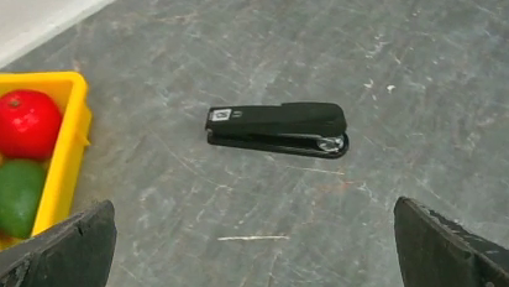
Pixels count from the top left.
Q: Determine the length of the black stapler located at [292, 129].
A) 31 cm
B) 14 cm
C) 21 cm
D) 10 cm
A: B
Q: How far away does the small white sticker located at [222, 114] sit from the point where this was shot?
A) 25 cm
B) 12 cm
C) 6 cm
D) 51 cm
A: D
